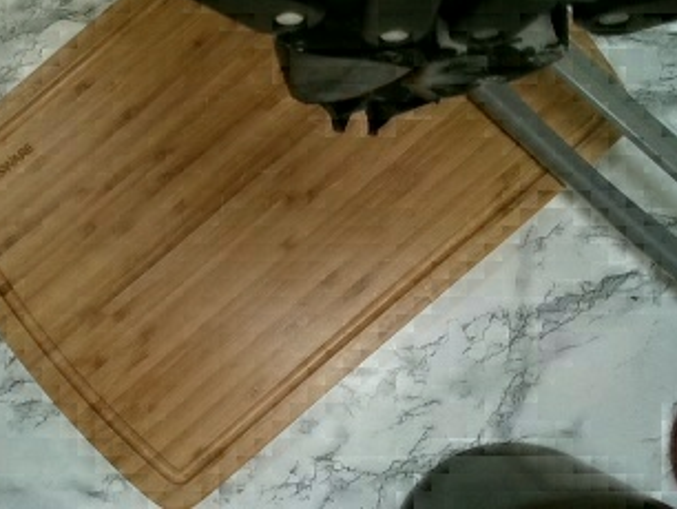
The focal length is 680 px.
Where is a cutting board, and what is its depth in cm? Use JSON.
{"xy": [200, 244], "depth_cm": 45.0}
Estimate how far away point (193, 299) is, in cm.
44.7
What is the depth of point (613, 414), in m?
0.433
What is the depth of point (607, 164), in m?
0.453
